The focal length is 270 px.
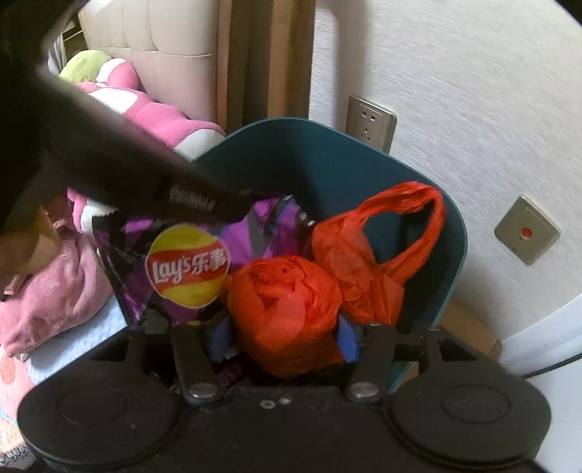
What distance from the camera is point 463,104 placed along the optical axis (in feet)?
0.830

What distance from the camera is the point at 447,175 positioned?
1.090 feet

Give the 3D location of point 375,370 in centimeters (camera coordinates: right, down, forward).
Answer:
(2.3, 3.5, 6.4)

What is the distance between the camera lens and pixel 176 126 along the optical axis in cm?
42.6

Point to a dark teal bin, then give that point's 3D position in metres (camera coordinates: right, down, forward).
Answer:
[291,146], at (0.001, -0.093, 0.271)

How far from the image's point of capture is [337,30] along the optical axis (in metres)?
0.302

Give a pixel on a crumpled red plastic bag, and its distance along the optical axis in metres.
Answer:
[287, 310], 0.116 metres

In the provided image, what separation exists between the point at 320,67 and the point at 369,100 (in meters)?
0.095

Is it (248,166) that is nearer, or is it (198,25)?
(248,166)

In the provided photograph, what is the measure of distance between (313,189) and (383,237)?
9.3cm

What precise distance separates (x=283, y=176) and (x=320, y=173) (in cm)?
4.0

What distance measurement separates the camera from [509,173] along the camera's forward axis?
0.253 meters

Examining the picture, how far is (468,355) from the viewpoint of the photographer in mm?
66

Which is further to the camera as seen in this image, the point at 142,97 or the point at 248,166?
the point at 142,97

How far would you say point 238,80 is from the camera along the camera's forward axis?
1.367ft

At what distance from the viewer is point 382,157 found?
0.738ft

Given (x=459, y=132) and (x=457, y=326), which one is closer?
(x=459, y=132)

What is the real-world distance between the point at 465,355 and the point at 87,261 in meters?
0.527

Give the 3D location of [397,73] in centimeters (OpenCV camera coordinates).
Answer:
(13.9, -21.5, 29.2)
